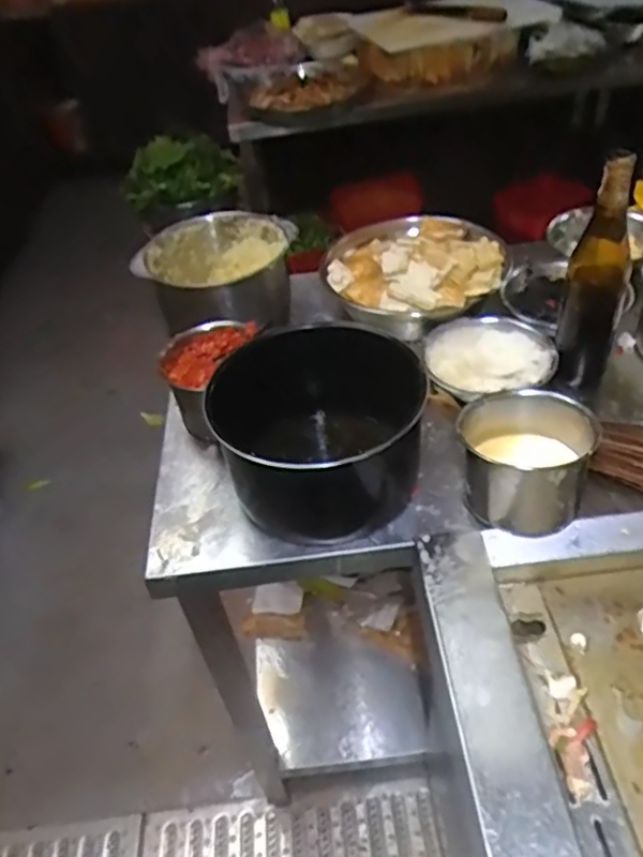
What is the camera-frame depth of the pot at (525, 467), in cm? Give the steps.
Opposite edges: (528, 389), (529, 537)
Physical size across the view ≈ 15.8 cm
Size in pixels = √((529 - 528)² + (537 - 389)²) = 148 px
Focal length ≈ 670 px
Distance = focal length × physical size / size in pixels = 670 × 15.8 / 148 = 71.5 cm
